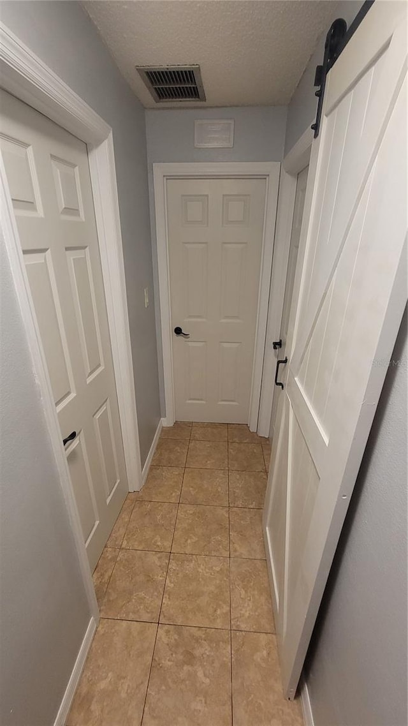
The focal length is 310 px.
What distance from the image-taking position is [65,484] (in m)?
1.04

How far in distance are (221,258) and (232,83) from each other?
3.04 ft

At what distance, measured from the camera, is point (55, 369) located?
114cm

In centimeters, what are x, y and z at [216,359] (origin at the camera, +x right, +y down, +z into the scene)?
(10, -3, 253)

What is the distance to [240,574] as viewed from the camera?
1.56m

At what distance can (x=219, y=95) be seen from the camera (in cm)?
168

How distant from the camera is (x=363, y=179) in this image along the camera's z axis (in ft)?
2.33

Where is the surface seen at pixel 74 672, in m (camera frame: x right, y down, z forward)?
(-0.49, 1.16, 1.14)

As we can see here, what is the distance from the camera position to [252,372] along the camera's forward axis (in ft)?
8.30

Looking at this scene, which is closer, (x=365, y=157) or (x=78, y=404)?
(x=365, y=157)

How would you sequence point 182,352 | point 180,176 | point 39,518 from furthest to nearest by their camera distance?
1. point 182,352
2. point 180,176
3. point 39,518

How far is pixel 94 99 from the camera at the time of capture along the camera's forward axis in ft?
3.99

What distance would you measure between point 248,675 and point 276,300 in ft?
6.48

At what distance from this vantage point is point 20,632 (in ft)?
2.77

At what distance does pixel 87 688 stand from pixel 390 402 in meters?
1.51

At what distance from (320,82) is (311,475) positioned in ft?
4.39

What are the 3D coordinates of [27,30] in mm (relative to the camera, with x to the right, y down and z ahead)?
(-477, -899, 825)

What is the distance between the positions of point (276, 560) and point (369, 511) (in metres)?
0.87

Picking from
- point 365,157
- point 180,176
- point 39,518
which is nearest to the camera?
point 365,157

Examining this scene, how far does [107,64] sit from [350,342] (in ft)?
5.11

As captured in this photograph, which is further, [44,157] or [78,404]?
[78,404]

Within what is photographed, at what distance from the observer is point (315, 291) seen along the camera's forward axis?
1029 mm

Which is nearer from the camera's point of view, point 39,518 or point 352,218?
point 352,218
